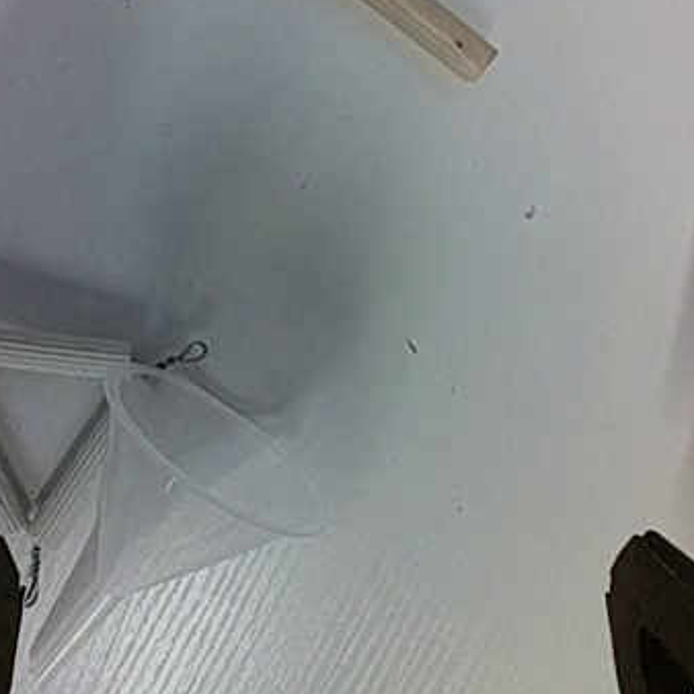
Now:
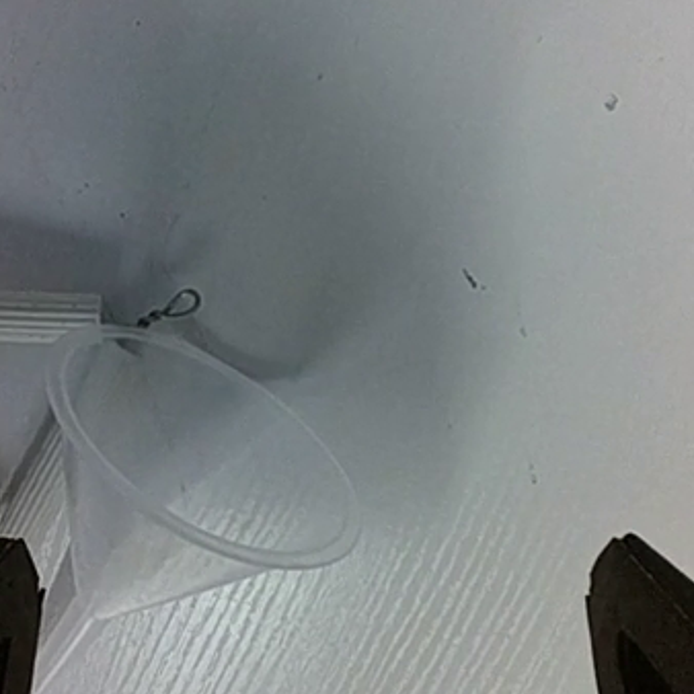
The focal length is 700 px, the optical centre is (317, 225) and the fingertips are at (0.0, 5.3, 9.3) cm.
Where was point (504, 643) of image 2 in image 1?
[436, 647]
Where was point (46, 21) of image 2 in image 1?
[92, 123]
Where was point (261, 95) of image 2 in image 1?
[259, 196]
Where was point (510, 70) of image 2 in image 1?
[450, 186]
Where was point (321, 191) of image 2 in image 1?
[301, 274]
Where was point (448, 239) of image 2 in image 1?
[397, 315]
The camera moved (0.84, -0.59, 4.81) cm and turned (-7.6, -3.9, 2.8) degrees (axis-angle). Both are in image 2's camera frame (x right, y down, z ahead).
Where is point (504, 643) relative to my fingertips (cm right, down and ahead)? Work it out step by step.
In image 1: (436, 647)
Lens distortion: noticeable, but triangulation still works here
With the camera's turn undone = (436, 647) rotated by (7.6, 3.9, -2.8) degrees = (493, 527)
Parallax in y = 527 − 643 = -116 px
Pixels from centre = 527 − 225 = 302 px
Depth = (focal length × move down − pixels from centre × move ahead) / parallax = (700 × (-0.59) − 302 × 4.81) / (-116) = (-413 − 1452.62) / (-116) = -1865.62 / (-116) = 16.1 cm
Right of the camera ≈ 5.0 cm
Down from the camera ≈ 11.3 cm
Offset = (right, down, depth) − fingertips = (5.0, 11.3, 16.1) − (0.0, 5.3, 9.3) = (5.0, 6.0, 6.8) cm
Between the fingers? no
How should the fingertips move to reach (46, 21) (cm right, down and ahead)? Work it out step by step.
In image 1: (92, 123)
Lens distortion: too large to triangulate
Depth by eye ≈ 14.7 cm
Right of the camera ≈ -6.2 cm
Down from the camera ≈ -4.7 cm
Offset = (right, down, depth) − fingertips = (-6.2, -4.7, 14.7) − (0.0, 5.3, 9.3) = (-6.2, -10.0, 5.4) cm
Between the fingers? no
